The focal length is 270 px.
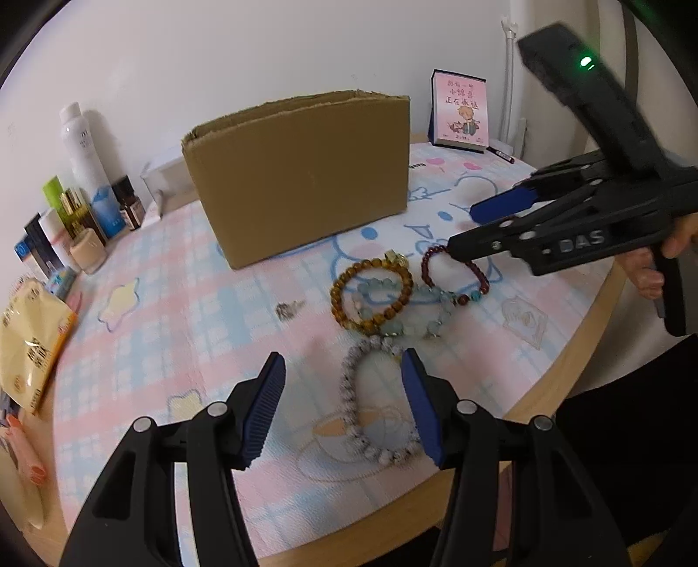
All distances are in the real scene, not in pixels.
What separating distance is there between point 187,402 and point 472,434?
158 mm

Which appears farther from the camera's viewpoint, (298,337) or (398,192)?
(398,192)

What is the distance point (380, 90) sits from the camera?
40.6cm

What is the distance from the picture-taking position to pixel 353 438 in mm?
126

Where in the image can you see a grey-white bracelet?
(371, 406)

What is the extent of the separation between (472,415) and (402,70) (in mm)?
576

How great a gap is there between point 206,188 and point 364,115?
123 mm

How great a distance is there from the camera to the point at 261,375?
0.099 meters

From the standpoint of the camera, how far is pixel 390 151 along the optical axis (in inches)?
7.71

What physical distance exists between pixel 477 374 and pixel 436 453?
0.097 metres

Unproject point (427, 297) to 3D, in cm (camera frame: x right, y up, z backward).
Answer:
(5.9, -0.5, -18.5)

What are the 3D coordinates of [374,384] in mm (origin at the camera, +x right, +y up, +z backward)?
(17, -55, -147)

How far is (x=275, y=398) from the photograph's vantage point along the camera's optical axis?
10.6 cm

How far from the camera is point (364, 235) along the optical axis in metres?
0.238

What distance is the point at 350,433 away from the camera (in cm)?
12.8

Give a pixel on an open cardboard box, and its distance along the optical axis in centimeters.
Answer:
(301, 175), 18.1 centimeters

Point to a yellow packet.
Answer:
(31, 345)

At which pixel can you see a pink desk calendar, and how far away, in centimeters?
[460,111], 36.7 centimeters

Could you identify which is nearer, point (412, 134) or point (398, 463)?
point (398, 463)

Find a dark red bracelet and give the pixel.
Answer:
(456, 275)

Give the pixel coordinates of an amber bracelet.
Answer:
(371,292)

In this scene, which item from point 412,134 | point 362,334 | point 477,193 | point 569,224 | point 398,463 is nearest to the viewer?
point 569,224

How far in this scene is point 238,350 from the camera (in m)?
0.164
